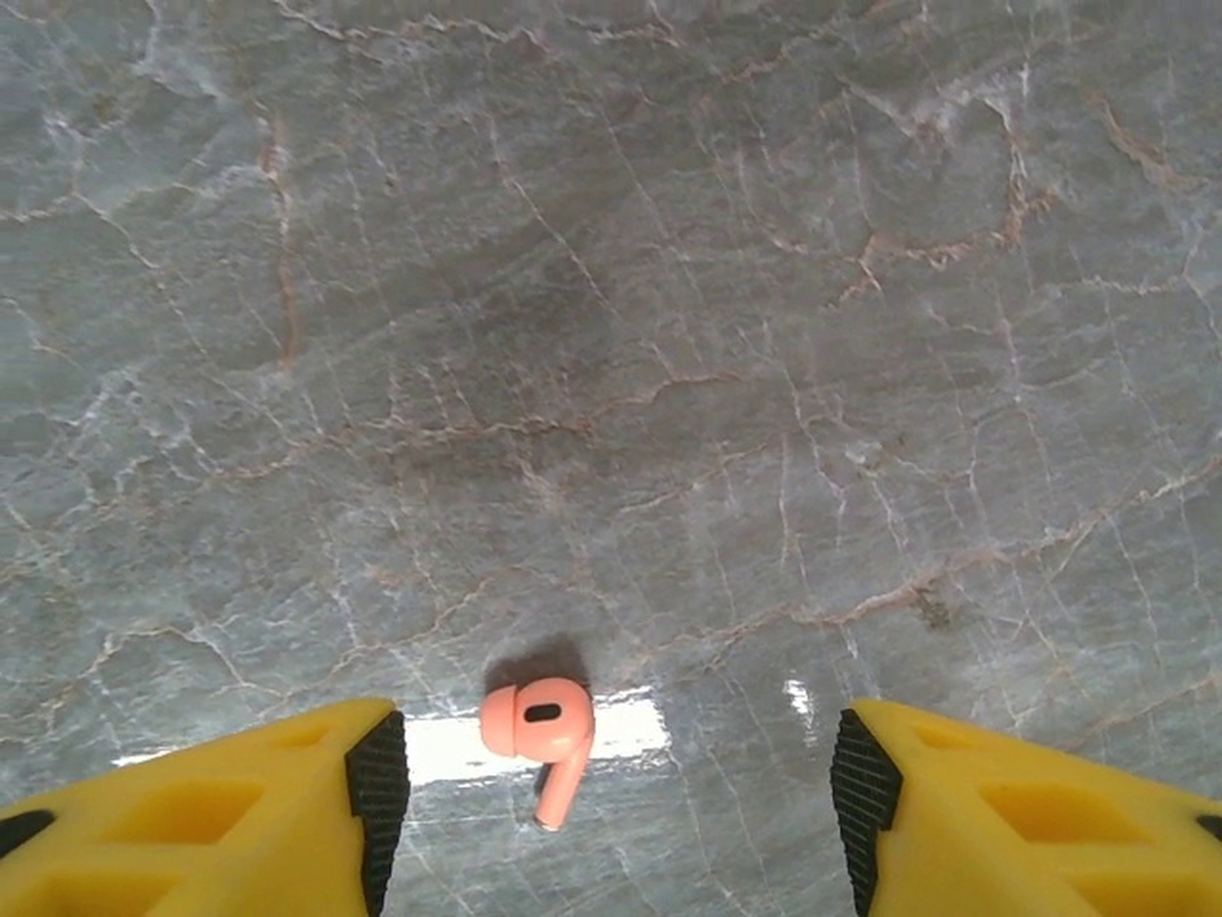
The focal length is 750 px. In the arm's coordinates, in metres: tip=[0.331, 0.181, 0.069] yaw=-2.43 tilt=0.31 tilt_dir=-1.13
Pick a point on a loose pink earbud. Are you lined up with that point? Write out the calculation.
Loose pink earbud: at (541, 732)
Where the gripper would land: (597, 589)
Gap right in the image ≈ -0.011 m
Gap up in the image ≈ -0.022 m
Image right, in the arm's axes = (cos(yaw), sin(yaw)) = (cos(-2.43), sin(-2.43)) = (-0.757, -0.653)
Image up, in the arm's axes = (-sin(yaw), cos(yaw)) = (0.653, -0.757)
Move = gap right * image right + gap up * image up = -0.011 * (-0.757, -0.653) + (-0.022) * (0.653, -0.757) = (-0.006, 0.024) m
Goal = tip + move = (0.331, 0.181) + (-0.006, 0.024) = (0.325, 0.205) m
Distance to move = sqrt((-0.006)^2 + 0.024^2) = 0.025 m
Lined up (within 0.02 m)? 0.025 >= 0.02, so no
